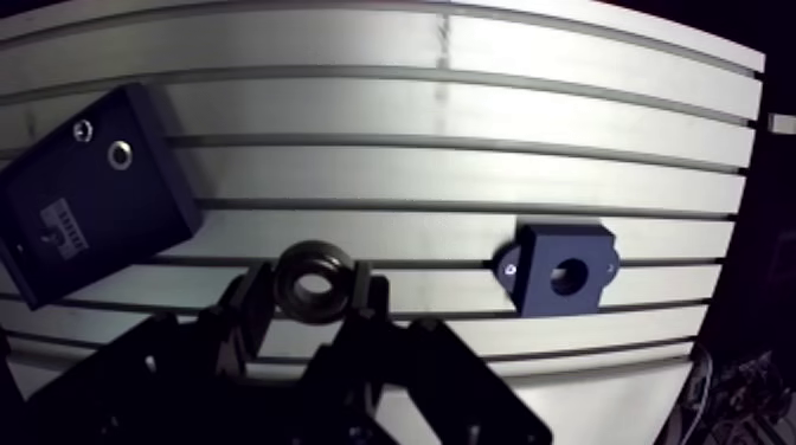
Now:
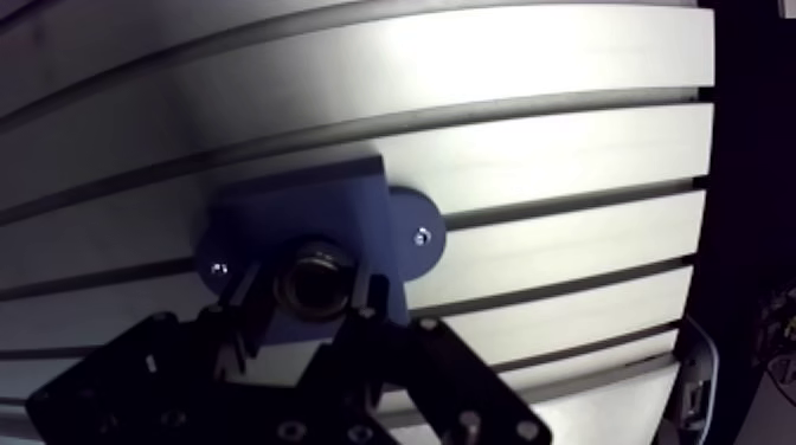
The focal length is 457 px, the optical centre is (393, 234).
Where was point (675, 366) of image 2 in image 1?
[690, 363]
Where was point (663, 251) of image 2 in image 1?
[697, 294]
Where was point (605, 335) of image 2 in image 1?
[660, 337]
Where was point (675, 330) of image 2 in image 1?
[691, 342]
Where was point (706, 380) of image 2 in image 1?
[704, 377]
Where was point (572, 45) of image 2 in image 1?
[686, 188]
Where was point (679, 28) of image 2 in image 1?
[729, 185]
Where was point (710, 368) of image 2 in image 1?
[707, 369]
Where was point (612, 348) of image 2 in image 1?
[661, 346]
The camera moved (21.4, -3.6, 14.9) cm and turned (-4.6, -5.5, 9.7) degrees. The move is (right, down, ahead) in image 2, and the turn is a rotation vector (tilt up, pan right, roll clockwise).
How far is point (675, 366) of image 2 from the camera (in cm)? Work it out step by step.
Same point in image 1: (690, 363)
Lens distortion: too large to triangulate
Estimated depth ≈ 25.4 cm
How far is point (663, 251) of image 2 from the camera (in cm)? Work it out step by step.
Same point in image 1: (697, 294)
Lens distortion: too large to triangulate
Estimated depth ≈ 22.5 cm
